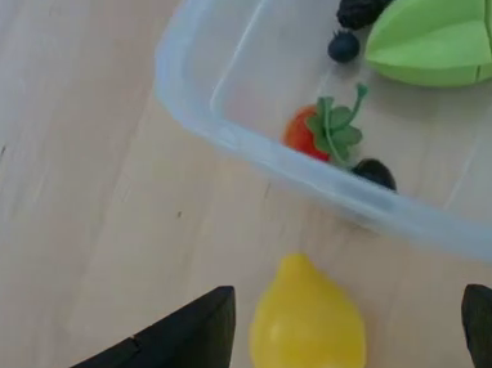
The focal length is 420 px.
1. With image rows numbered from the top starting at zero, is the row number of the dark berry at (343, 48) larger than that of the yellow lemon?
no
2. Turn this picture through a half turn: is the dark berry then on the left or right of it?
left
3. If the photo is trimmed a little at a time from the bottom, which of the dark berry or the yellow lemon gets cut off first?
the yellow lemon
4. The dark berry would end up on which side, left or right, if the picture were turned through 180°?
left
